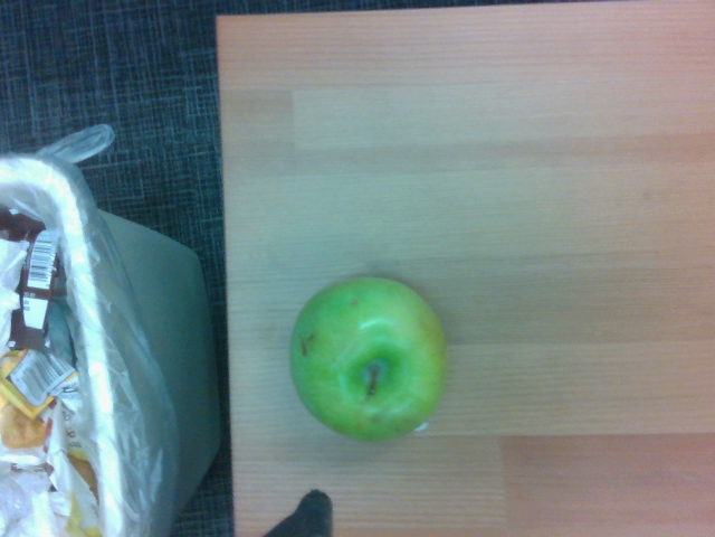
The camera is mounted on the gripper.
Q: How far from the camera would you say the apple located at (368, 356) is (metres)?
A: 0.280
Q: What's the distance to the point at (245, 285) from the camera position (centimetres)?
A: 33.3
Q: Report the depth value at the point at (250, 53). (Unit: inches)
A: 13.3
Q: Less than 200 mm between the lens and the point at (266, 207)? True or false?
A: False.
